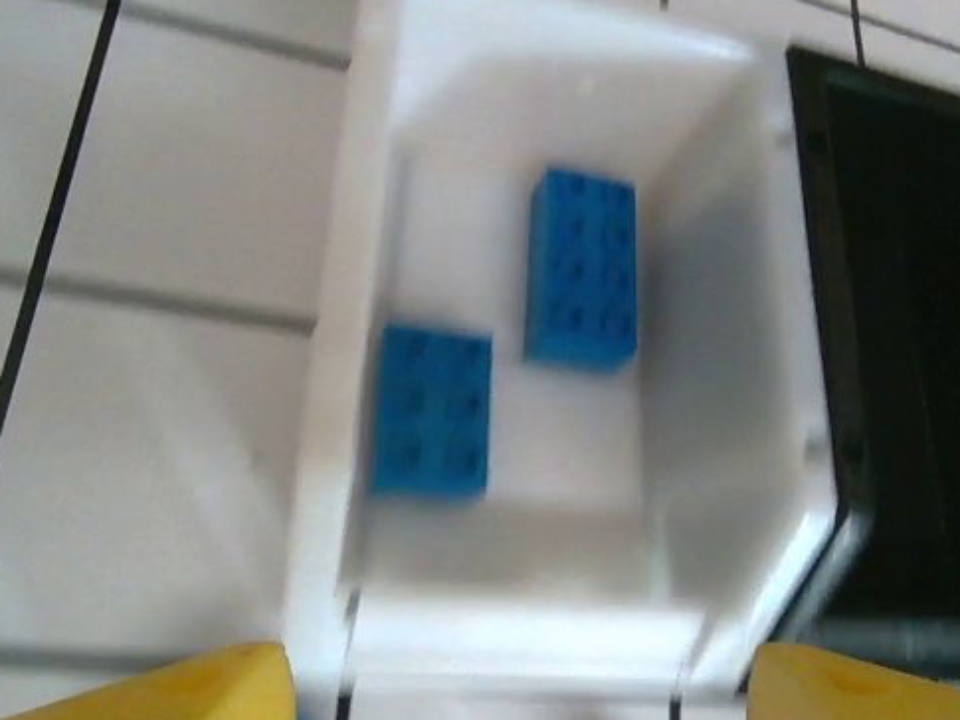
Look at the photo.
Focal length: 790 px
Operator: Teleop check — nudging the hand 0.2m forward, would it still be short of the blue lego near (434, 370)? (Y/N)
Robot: N
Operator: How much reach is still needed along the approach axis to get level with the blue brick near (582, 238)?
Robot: The fingertips would draw even with the blue brick near (582, 238) after a forward move of 0.181m.
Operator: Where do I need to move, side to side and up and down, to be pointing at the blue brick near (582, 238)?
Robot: For the TCP to aim directly at the blue brick near (582, 238), the required in-plane correction is 0.022m right and 0.005m up.
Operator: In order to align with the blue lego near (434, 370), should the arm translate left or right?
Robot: To center on the blue lego near (434, 370), the arm must translate left.
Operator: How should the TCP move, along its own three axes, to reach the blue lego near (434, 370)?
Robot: In the tool frame, the offset from the fingertips to the blue lego near (434, 370) is 0.023m left, 0.021m down and 0.136m forward.
